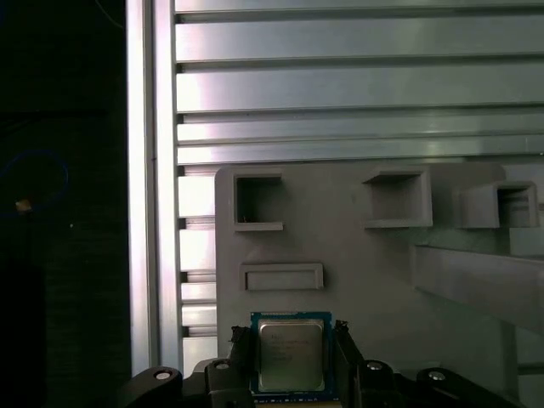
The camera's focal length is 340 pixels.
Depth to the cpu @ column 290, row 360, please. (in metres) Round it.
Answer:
Somewhere near 0.15 m.
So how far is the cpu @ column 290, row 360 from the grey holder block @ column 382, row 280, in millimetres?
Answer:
124 mm
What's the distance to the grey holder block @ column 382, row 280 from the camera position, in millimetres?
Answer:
245 mm.
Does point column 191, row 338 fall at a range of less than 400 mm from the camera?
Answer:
Yes.
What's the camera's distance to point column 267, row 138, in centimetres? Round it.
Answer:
It's about 26 cm away.
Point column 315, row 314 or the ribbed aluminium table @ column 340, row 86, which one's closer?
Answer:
Point column 315, row 314, it seems.
